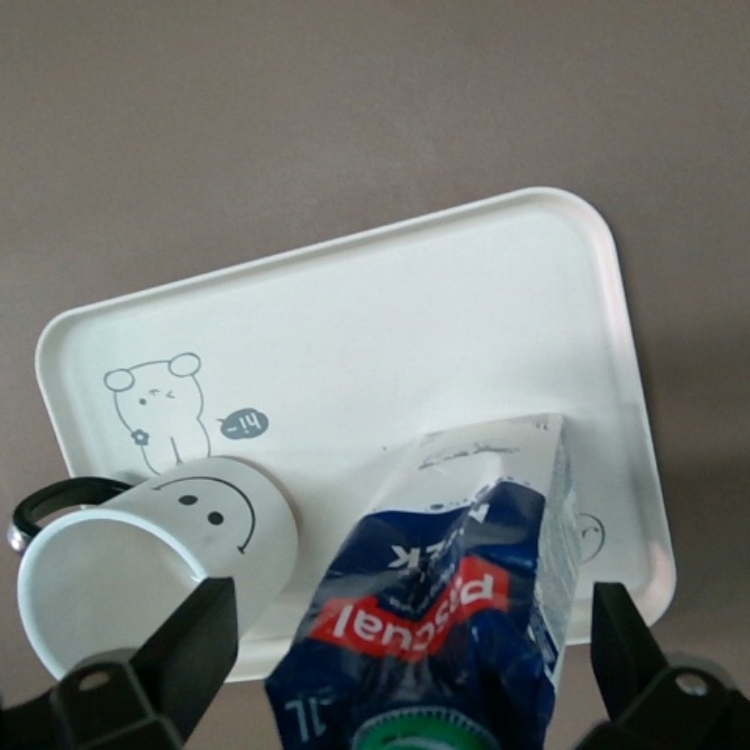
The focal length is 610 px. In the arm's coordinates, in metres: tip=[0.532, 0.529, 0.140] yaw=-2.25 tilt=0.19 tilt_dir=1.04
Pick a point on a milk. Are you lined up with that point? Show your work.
Milk: pixel (442, 594)
Spot straight below the gripper: (420, 597)
Offset right in the image: about 0.010 m
Offset up in the image: about 0.011 m
Image right, in the arm's axes = (cos(yaw), sin(yaw)) = (cos(-2.25), sin(-2.25)) = (-0.628, -0.778)
Image up, in the arm's axes = (-sin(yaw), cos(yaw)) = (0.778, -0.628)
Move = offset right * image right + offset up * image up = 0.010 * (-0.628, -0.778) + 0.011 * (0.778, -0.628) = (0.002, -0.015) m
Target = tip + move = (0.532, 0.529) + (0.002, -0.015) = (0.534, 0.514) m
Length of the move = sqrt(0.002^2 + (-0.015)^2) = 0.015 m
Lined up (within 0.02 m)? 0.015 < 0.02, so yes
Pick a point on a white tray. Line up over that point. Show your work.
White tray: pixel (425, 313)
Spot straight below the gripper: (420, 597)
Offset right in the image: about -0.029 m
Offset up in the image: about 0.071 m
Image right, in the arm's axes = (cos(yaw), sin(yaw)) = (cos(-2.25), sin(-2.25)) = (-0.628, -0.778)
Image up, in the arm's axes = (-sin(yaw), cos(yaw)) = (0.778, -0.628)
Move = offset right * image right + offset up * image up = -0.029 * (-0.628, -0.778) + 0.071 * (0.778, -0.628) = (0.073, -0.022) m
Target = tip + move = (0.532, 0.529) + (0.073, -0.022) = (0.605, 0.507) m
Length of the move = sqrt(0.073^2 + (-0.022)^2) = 0.076 m
Already lined up (within 0.02 m)? 0.076 >= 0.02, so no
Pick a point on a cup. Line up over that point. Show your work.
Cup: pixel (144, 563)
Spot straight below the gripper: (420, 597)
Offset right in the image: about -0.179 m
Offset up in the image: about -0.057 m (as if seen from straight overhead; perspective puts the point's pixel above the landing spot)
Image right, in the arm's axes = (cos(yaw), sin(yaw)) = (cos(-2.25), sin(-2.25)) = (-0.628, -0.778)
Image up, in the arm's axes = (-sin(yaw), cos(yaw)) = (0.778, -0.628)
Move = offset right * image right + offset up * image up = -0.179 * (-0.628, -0.778) + (-0.057) * (0.778, -0.628) = (0.068, 0.175) m
Target = tip + move = (0.532, 0.529) + (0.068, 0.175) = (0.600, 0.704) m
Length of the move = sqrt(0.068^2 + 0.175^2) = 0.188 m
Already lined up (within 0.02 m)? 0.188 >= 0.02, so no
